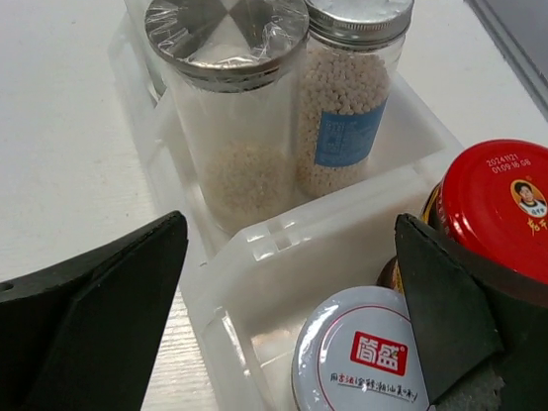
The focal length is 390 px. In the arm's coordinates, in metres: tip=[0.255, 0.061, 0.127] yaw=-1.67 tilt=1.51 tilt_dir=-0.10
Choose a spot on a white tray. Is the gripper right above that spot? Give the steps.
White tray: at (317, 222)
Going straight down, the gripper lands at: (289, 301)
Gap right in the picture ≈ 0.013 m
Gap up in the picture ≈ 0.028 m
Picture right, in the arm's axes = (cos(yaw), sin(yaw)) = (cos(-1.67), sin(-1.67)) = (-0.099, -0.995)
Picture up, in the arm's axes = (-sin(yaw), cos(yaw)) = (0.995, -0.099)
Move = gap right × picture right + gap up × picture up = 0.013 × (-0.099, -0.995) + 0.028 × (0.995, -0.099) = (0.027, -0.016) m
Target = tip + move = (0.255, 0.061) + (0.027, -0.016) = (0.282, 0.045) m
Length of the move = √(0.027² + (-0.016)²) = 0.031 m
Lined up (within 0.02 m)? 0.031 ≥ 0.02, so no
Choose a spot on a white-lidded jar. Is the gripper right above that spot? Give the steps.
White-lidded jar: at (361, 358)
Going straight down, the gripper lands at: (289, 301)
Gap right in the picture ≈ 0.027 m
Gap up in the picture ≈ -0.043 m
Picture right, in the arm's axes = (cos(yaw), sin(yaw)) = (cos(-1.67), sin(-1.67)) = (-0.099, -0.995)
Picture up, in the arm's axes = (-sin(yaw), cos(yaw)) = (0.995, -0.099)
Move = gap right × picture right + gap up × picture up = 0.027 × (-0.099, -0.995) + (-0.043) × (0.995, -0.099) = (-0.045, -0.023) m
Target = tip + move = (0.255, 0.061) + (-0.045, -0.023) = (0.210, 0.038) m
Length of the move = √((-0.045)² + (-0.023)²) = 0.051 m
Lined up (within 0.02 m)? 0.051 ≥ 0.02, so no
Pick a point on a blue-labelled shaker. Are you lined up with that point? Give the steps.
Blue-labelled shaker: at (356, 1)
Going straight down, the gripper lands at: (289, 301)
Gap right in the picture ≈ 0.027 m
Gap up in the picture ≈ 0.100 m
Picture right, in the arm's axes = (cos(yaw), sin(yaw)) = (cos(-1.67), sin(-1.67)) = (-0.099, -0.995)
Picture up, in the arm's axes = (-sin(yaw), cos(yaw)) = (0.995, -0.099)
Move = gap right × picture right + gap up × picture up = 0.027 × (-0.099, -0.995) + 0.100 × (0.995, -0.099) = (0.097, -0.037) m
Target = tip + move = (0.255, 0.061) + (0.097, -0.037) = (0.352, 0.024) m
Length of the move = √(0.097² + (-0.037)²) = 0.104 m
Lined up (within 0.02 m)? 0.104 ≥ 0.02, so no
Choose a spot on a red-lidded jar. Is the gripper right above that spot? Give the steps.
Red-lidded jar: at (530, 203)
Going straight down, the gripper lands at: (289, 301)
Gap right in the picture ≈ 0.085 m
Gap up in the picture ≈ 0.000 m
Picture right, in the arm's axes = (cos(yaw), sin(yaw)) = (cos(-1.67), sin(-1.67)) = (-0.099, -0.995)
Picture up, in the arm's axes = (-sin(yaw), cos(yaw)) = (0.995, -0.099)
Move = gap right × picture right + gap up × picture up = 0.085 × (-0.099, -0.995) + 0.000 × (0.995, -0.099) = (-0.008, -0.085) m
Target = tip + move = (0.255, 0.061) + (-0.008, -0.085) = (0.247, -0.024) m
Length of the move = √((-0.008)² + (-0.085)²) = 0.085 m
Lined up (within 0.02 m)? 0.085 ≥ 0.02, so no
